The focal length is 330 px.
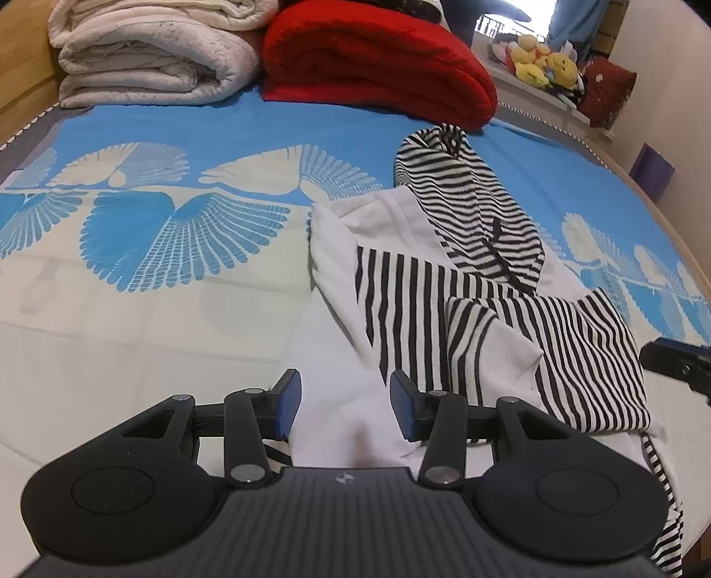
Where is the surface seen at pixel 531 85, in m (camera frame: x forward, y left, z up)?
(1.020, -0.773, 0.899)

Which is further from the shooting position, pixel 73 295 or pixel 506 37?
pixel 506 37

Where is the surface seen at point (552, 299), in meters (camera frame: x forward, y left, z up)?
(0.371, -0.265, -0.003)

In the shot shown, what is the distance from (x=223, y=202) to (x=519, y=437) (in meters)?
0.398

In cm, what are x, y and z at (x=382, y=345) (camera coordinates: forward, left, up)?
(28.4, -2.9, -4.1)

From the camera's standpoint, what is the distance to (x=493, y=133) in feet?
2.587

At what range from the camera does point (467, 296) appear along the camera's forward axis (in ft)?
1.140

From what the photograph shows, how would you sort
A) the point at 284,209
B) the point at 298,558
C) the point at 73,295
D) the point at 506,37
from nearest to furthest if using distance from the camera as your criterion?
the point at 298,558 → the point at 73,295 → the point at 284,209 → the point at 506,37

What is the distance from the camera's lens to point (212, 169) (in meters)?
0.414

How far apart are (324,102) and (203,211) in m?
0.466

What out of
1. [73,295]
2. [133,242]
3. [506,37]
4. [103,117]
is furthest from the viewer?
[506,37]

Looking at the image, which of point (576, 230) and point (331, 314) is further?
point (576, 230)

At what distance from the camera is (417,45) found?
1.751ft

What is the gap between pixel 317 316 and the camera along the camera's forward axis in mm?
288

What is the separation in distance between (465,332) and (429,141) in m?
0.405

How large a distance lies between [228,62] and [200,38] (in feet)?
0.306

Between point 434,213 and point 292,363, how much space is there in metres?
0.298

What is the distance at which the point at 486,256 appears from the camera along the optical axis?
398mm

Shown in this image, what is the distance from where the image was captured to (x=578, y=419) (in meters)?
0.270

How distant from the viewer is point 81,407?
0.198 meters

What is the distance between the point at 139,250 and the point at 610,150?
189.3 cm

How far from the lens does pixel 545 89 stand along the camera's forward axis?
106.0 centimetres

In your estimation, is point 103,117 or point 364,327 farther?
point 103,117
